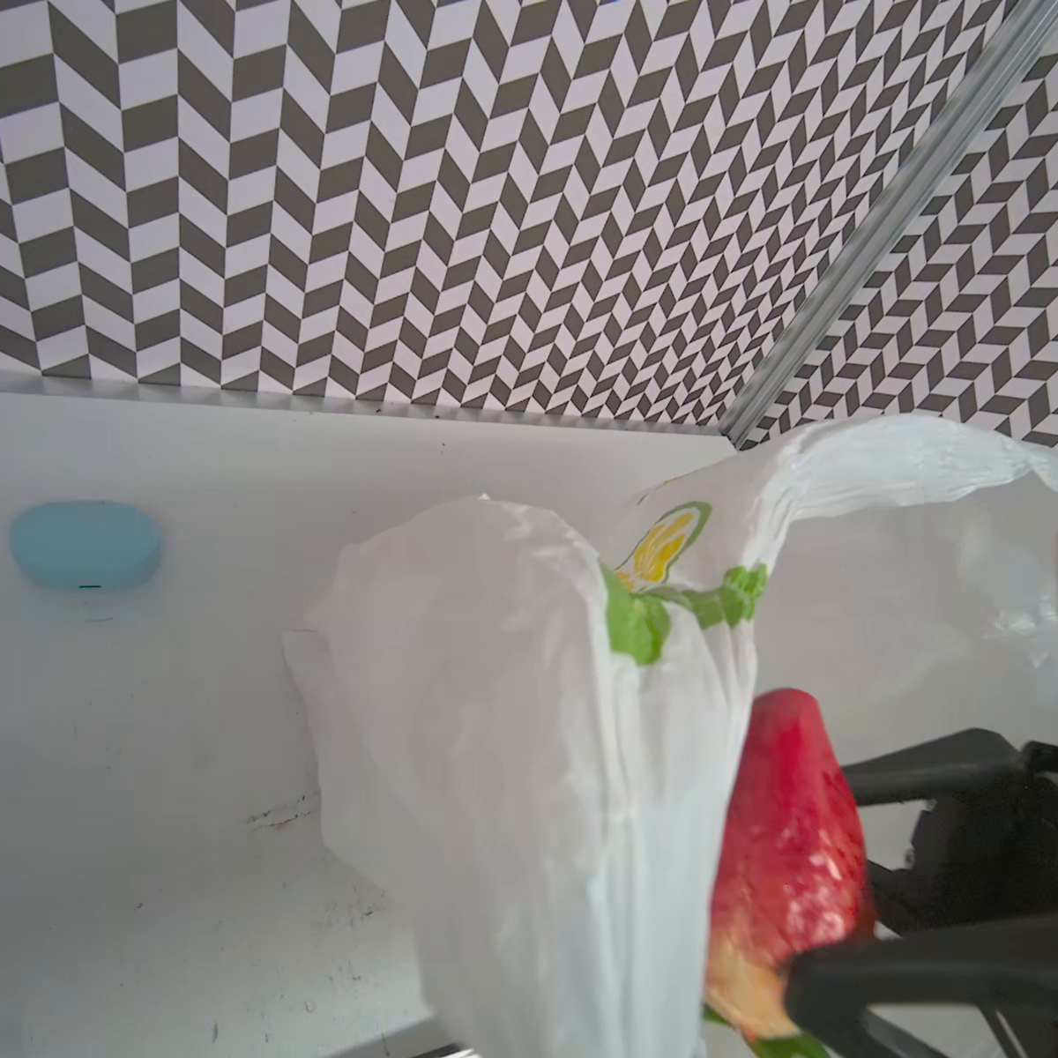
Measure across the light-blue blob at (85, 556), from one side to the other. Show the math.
Actual size ≈ 4.9 cm
Edge pixels: (85, 501), (85, 590)
Apparent size = 590 − 501 = 89 px
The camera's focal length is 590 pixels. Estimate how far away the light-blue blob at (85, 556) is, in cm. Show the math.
Depth = focal length × actual size ÷ apparent size = 590 × 4.9 ÷ 89 = 32.5 cm
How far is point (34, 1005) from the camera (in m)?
0.219
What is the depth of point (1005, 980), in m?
0.122
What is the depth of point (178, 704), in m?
0.299
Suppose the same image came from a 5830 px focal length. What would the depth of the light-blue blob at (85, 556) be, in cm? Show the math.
Depth = focal length × actual size ÷ apparent size = 5830 × 4.9 ÷ 89 = 321.0 cm
